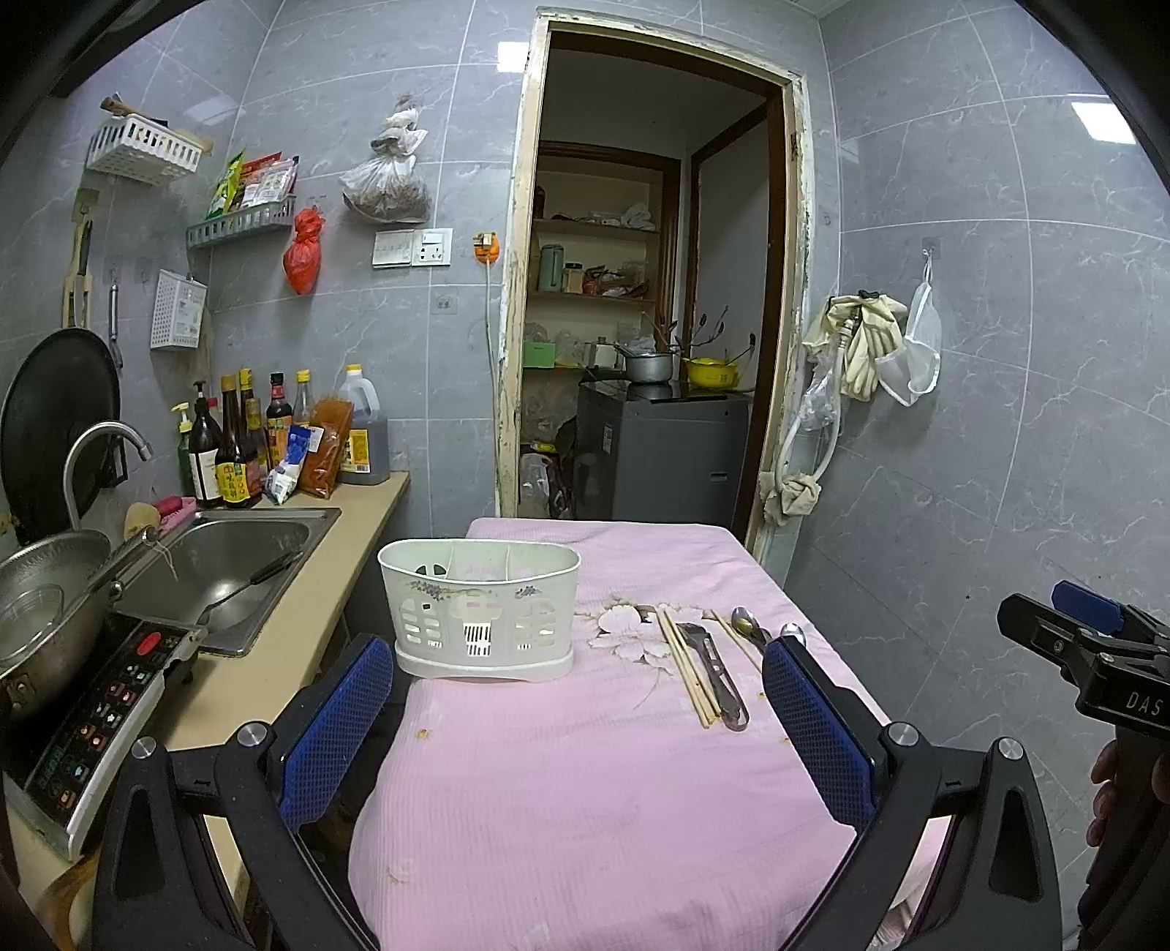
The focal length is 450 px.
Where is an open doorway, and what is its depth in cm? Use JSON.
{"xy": [644, 330], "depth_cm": 220.4}
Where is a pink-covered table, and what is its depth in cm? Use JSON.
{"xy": [586, 769], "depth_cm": 32.4}
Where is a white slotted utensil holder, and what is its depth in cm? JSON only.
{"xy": [480, 608], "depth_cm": 37.8}
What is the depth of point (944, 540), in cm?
68.4
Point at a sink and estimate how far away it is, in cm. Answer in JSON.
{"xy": [213, 549], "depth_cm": 65.2}
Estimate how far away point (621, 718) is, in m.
0.38
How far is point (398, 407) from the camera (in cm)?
91.0
